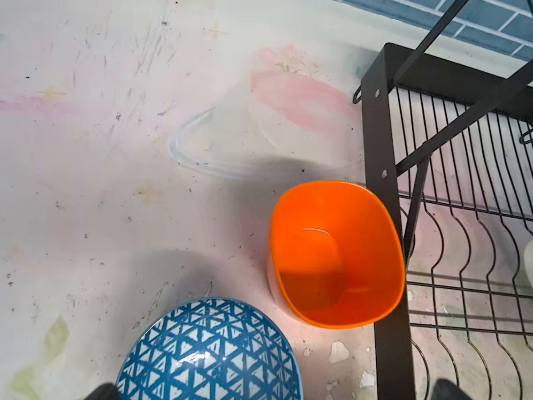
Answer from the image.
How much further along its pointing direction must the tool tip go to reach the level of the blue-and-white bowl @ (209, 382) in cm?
roughly 9.7 cm
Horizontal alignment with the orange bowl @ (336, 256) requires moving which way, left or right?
right
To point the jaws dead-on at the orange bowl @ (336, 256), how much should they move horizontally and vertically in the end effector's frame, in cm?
right: 6.6 cm; down: 10.6 cm
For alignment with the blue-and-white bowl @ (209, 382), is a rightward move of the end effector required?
no
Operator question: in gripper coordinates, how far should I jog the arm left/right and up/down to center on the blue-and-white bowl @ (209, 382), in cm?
left: 4.9 cm; down: 13.3 cm
